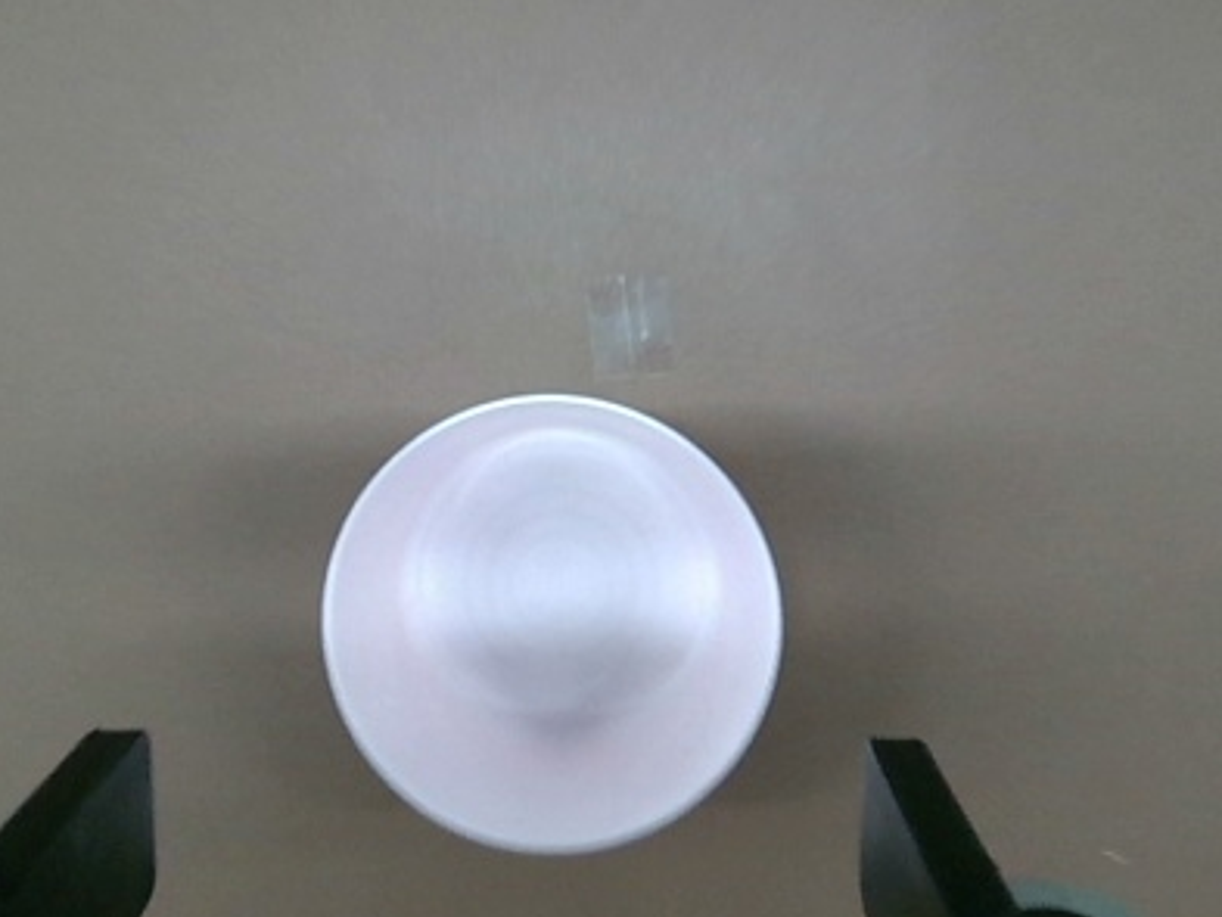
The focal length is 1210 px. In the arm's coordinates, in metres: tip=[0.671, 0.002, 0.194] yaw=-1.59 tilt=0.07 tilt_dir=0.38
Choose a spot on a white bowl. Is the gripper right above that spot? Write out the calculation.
White bowl: pixel (555, 585)
Spot straight below the gripper: (569, 522)
Offset right in the picture ≈ -0.005 m
Offset up in the picture ≈ -0.017 m
Picture right, in the arm's axes = (cos(yaw), sin(yaw)) = (cos(-1.59), sin(-1.59)) = (-0.019, -1.000)
Picture up, in the arm's axes = (-sin(yaw), cos(yaw)) = (1.000, -0.019)
Move = offset right × picture right + offset up × picture up = -0.005 × (-0.019, -1.000) + (-0.017) × (1.000, -0.019) = (-0.017, 0.005) m
Goal = tip + move = (0.671, 0.002) + (-0.017, 0.005) = (0.654, 0.007) m
Length of the move = √((-0.017)² + 0.005²) = 0.018 m
Lined up (within 0.02 m)? 0.018 < 0.02, so yes
